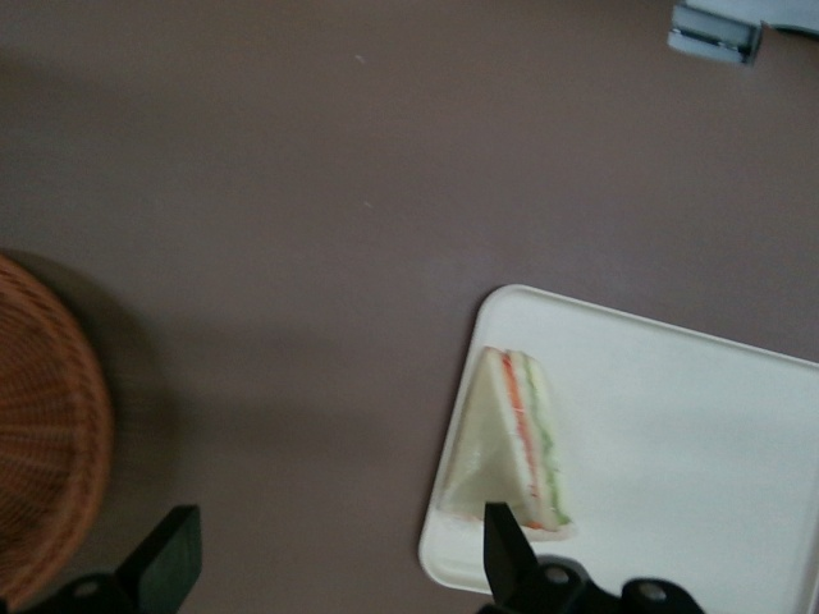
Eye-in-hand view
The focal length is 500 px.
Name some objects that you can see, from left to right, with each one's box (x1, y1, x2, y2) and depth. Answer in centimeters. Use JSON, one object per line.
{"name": "brown wicker basket", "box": [0, 256, 113, 608], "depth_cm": 37.4}
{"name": "white tray", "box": [420, 285, 819, 614], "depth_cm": 44.4}

